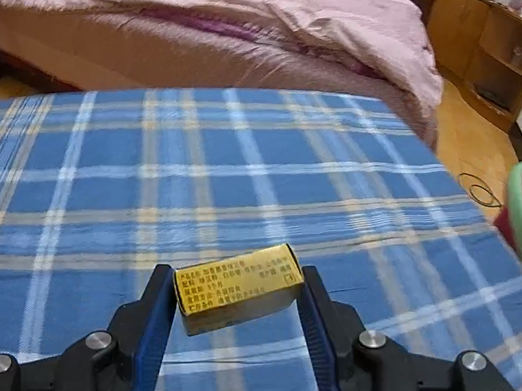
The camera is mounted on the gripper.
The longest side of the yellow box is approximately 4.0 cm.
